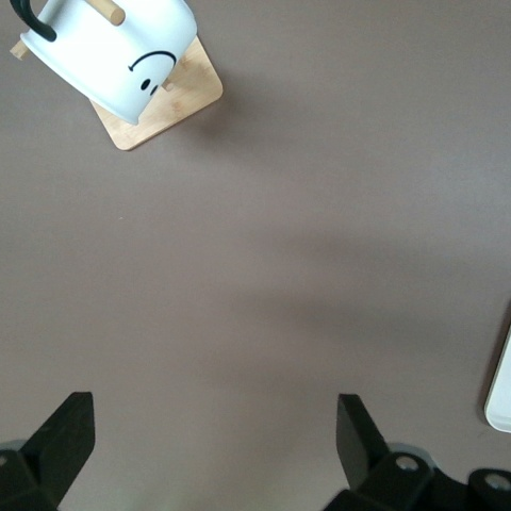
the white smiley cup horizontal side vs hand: left
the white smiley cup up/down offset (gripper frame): 181 mm up
